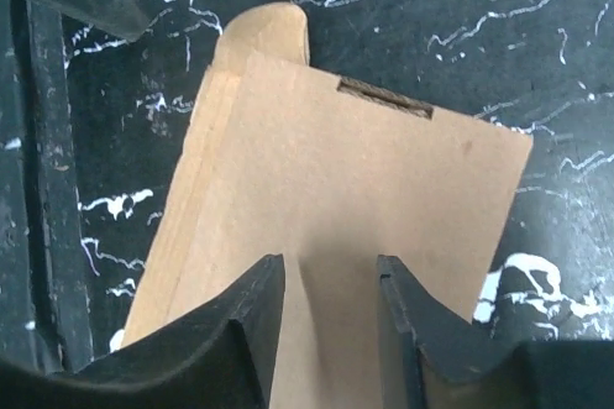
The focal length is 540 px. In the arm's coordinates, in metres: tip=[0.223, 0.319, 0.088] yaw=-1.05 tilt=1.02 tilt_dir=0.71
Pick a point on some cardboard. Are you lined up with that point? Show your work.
Cardboard: at (344, 173)
Spot straight below the gripper: (339, 266)
Offset right in the image ≈ 0.002 m
Offset up in the image ≈ 0.028 m
Image right, in the arm's axes = (cos(yaw), sin(yaw)) = (cos(-1.05), sin(-1.05)) = (0.498, -0.867)
Image up, in the arm's axes = (-sin(yaw), cos(yaw)) = (0.867, 0.498)
Move = offset right × image right + offset up × image up = 0.002 × (0.498, -0.867) + 0.028 × (0.867, 0.498) = (0.025, 0.012) m
New position = tip + move = (0.223, 0.319) + (0.025, 0.012) = (0.248, 0.331) m
Length of the move = √(0.025² + 0.012²) = 0.028 m
Lined up (within 0.02 m)? 0.028 ≥ 0.02, so no
